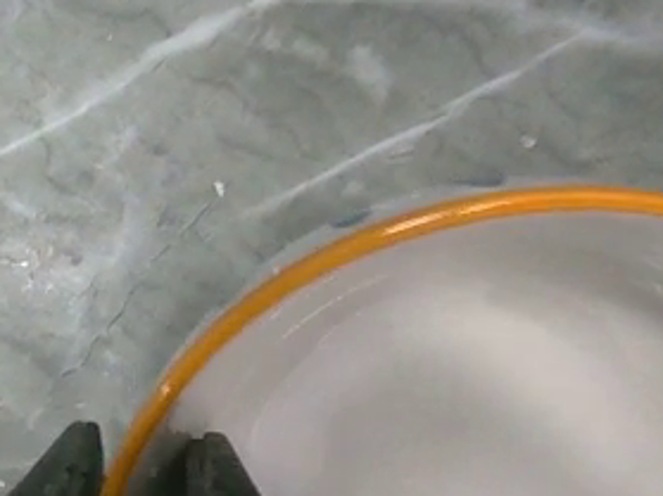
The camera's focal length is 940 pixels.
| the point at (x=253, y=41) depth value (millimetres) | 154 |
| the point at (x=41, y=233) range from camera (millimetres) | 160 |
| measured depth of the point at (x=98, y=3) (millimetres) | 152 |
| Euclidean distance the point at (x=409, y=188) to the point at (x=98, y=3) (millimetres) | 59 |
| camera-to-point at (x=229, y=274) distance (millimetres) | 163 |
| depth to the point at (x=383, y=150) (millimetres) | 158 |
| true distance the point at (x=229, y=274) to the point at (x=253, y=41) (millimetres) | 39 |
